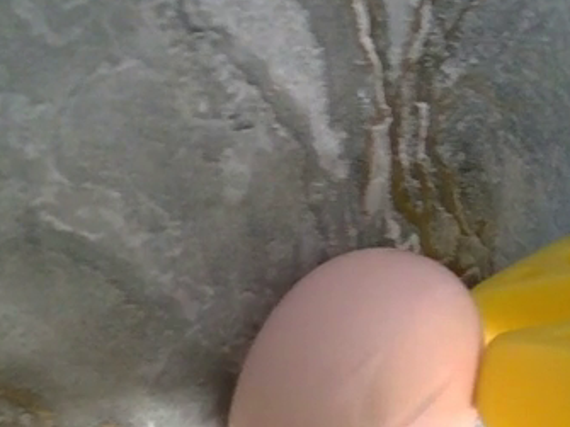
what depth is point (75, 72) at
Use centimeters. 7.7 cm
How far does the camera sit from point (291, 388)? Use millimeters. 90 mm
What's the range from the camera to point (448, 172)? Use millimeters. 127 mm
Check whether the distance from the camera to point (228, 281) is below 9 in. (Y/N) Y
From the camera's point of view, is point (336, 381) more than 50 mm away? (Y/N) Y
